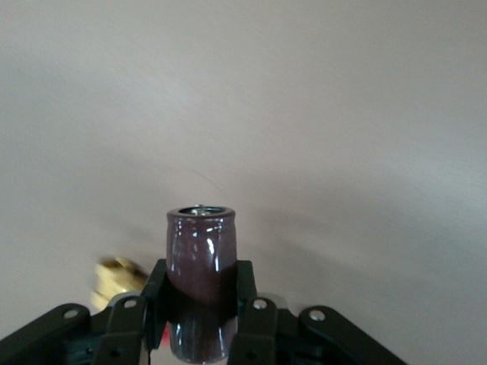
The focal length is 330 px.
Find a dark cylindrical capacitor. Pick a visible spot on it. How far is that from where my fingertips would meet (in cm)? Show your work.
Where the fingertips would meet: pixel (203, 289), depth ≈ 16.4 cm
Dark cylindrical capacitor: pixel (201, 232), depth ≈ 13.1 cm
Ahead = object depth - fingertip depth = 13.1 - 16.4 = -3.3 cm
Right of the fingertips ≈ 0.1 cm
Down from the fingertips ≈ -3.6 cm
Straight-line distance = √(ahead² + right² + down²) = √((-3.3)² + 0.1² + (-3.6)²) = 4.9 cm
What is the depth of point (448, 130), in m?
0.231
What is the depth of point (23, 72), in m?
0.270
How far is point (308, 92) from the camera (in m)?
0.242
